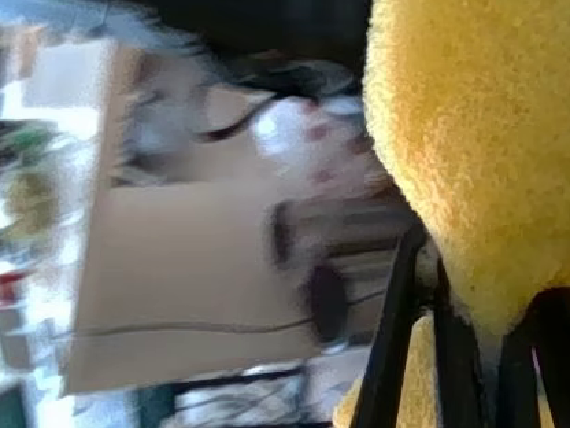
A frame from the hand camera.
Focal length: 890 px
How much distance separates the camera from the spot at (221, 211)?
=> ~2.121 metres
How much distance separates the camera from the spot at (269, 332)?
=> ~1.903 metres
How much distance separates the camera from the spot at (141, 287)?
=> ~1.762 metres
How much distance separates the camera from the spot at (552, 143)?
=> ~0.092 metres
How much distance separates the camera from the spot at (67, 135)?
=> ~1.584 metres
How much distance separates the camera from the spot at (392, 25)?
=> ~0.096 metres
